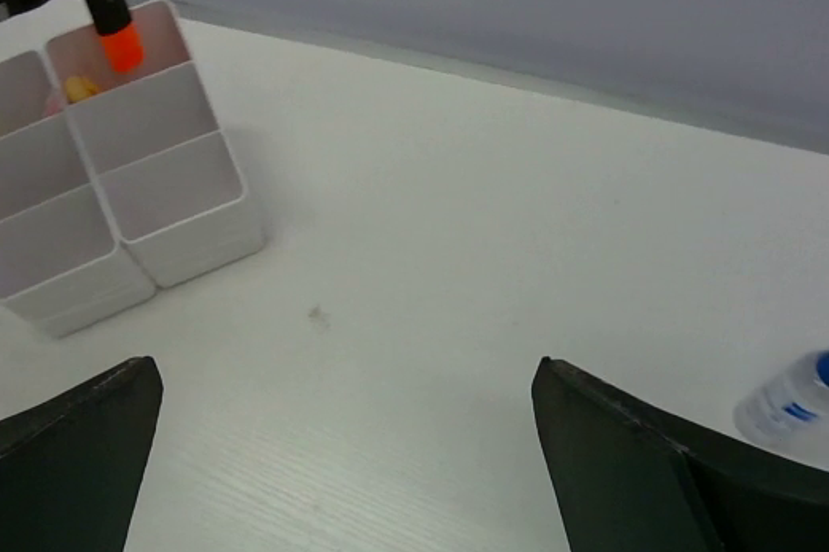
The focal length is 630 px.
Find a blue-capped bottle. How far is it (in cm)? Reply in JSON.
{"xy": [815, 387], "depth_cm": 31.5}
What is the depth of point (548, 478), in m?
0.391
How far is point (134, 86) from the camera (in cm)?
44.3
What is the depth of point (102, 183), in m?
0.435
